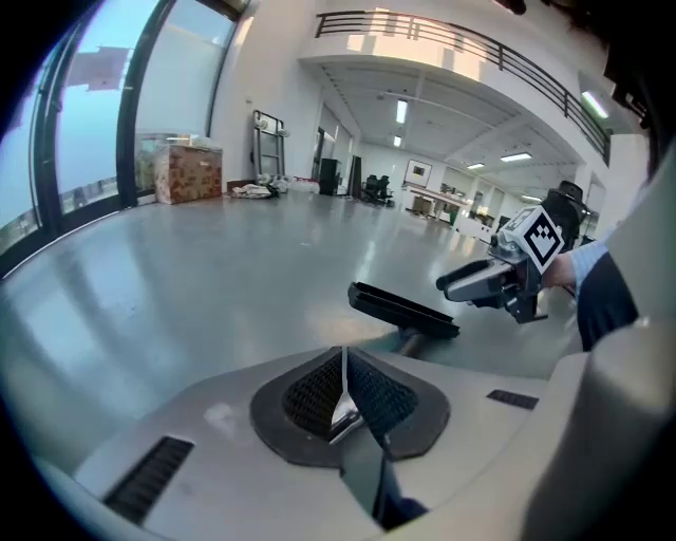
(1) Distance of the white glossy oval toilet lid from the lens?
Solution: Not in this picture
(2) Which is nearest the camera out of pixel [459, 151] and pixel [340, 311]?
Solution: Pixel [340, 311]
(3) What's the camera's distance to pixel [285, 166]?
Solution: 91.7 inches
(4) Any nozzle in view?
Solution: Yep
